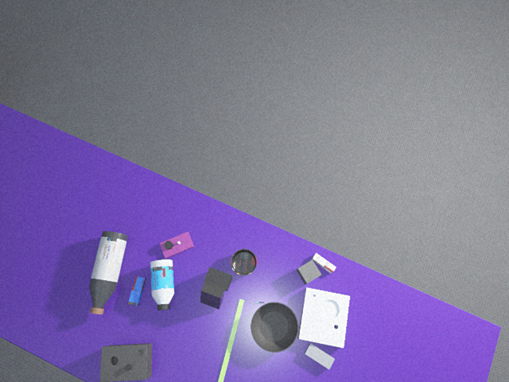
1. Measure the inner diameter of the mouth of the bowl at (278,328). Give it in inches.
4
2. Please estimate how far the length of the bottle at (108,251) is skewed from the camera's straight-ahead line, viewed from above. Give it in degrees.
6
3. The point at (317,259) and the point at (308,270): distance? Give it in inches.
2
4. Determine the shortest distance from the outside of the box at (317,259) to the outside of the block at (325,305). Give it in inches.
2
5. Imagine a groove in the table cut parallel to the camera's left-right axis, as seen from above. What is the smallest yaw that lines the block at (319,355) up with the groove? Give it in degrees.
32
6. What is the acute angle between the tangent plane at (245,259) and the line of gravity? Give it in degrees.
90
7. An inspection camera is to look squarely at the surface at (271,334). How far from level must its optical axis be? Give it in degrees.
90
